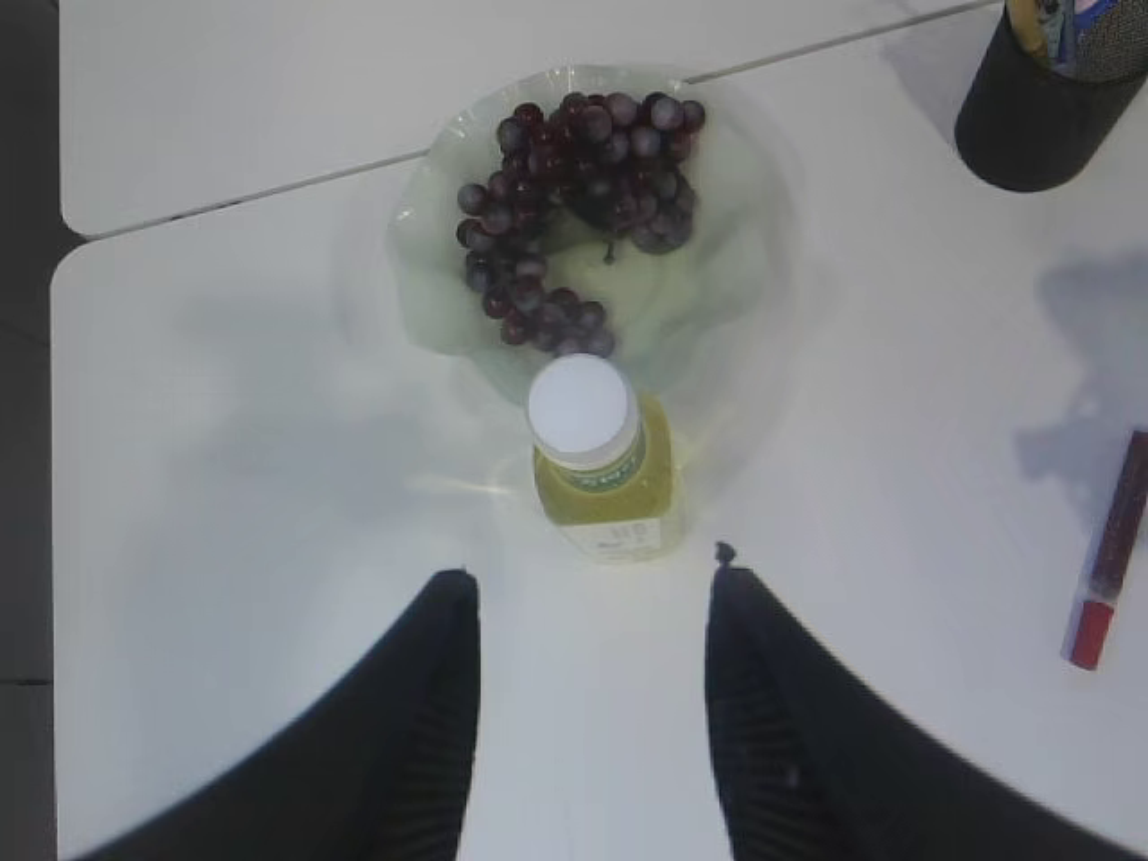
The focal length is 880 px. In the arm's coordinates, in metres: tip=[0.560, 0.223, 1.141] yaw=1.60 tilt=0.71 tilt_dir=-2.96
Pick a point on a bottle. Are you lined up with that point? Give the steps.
Bottle: at (603, 458)
Spot straight below the gripper: (675, 687)
Offset right in the image ≈ -0.018 m
Offset up in the image ≈ 0.076 m
Image right, in the arm's axes = (cos(yaw), sin(yaw)) = (cos(1.60), sin(1.60)) = (-0.029, 1.000)
Image up, in the arm's axes = (-sin(yaw), cos(yaw)) = (-1.000, -0.029)
Move = offset right × image right + offset up × image up = -0.018 × (-0.029, 1.000) + 0.076 × (-1.000, -0.029) = (-0.075, -0.020) m
Goal = tip + move = (0.560, 0.223) + (-0.075, -0.020) = (0.485, 0.203) m
Length of the move = √((-0.075)² + (-0.020)²) = 0.078 m
Lined up (within 0.02 m)? 0.078 ≥ 0.02, so no
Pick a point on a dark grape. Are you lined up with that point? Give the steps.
Dark grape: at (623, 108)
Spot straight below the gripper: (675, 687)
Offset right in the image ≈ -0.016 m
Offset up in the image ≈ 0.299 m
Image right, in the arm's axes = (cos(yaw), sin(yaw)) = (cos(1.60), sin(1.60)) = (-0.029, 1.000)
Image up, in the arm's axes = (-sin(yaw), cos(yaw)) = (-1.000, -0.029)
Move = offset right × image right + offset up × image up = -0.016 × (-0.029, 1.000) + 0.299 × (-1.000, -0.029) = (-0.299, -0.025) m
Goal = tip + move = (0.560, 0.223) + (-0.299, -0.025) = (0.261, 0.198) m
Length of the move = √((-0.299)² + (-0.025)²) = 0.300 m
Lined up (within 0.02 m)? 0.300 ≥ 0.02, so no
